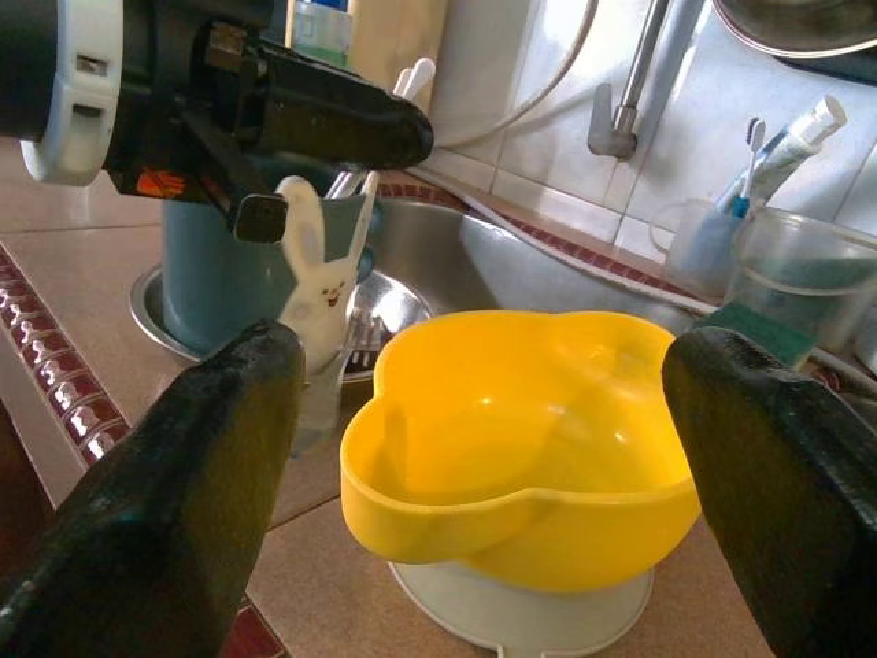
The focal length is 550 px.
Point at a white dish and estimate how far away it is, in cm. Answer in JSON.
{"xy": [520, 614], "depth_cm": 16.1}
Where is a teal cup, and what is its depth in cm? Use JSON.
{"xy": [235, 267], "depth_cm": 21.5}
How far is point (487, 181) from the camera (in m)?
0.759
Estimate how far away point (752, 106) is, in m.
0.531
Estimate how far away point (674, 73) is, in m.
0.573
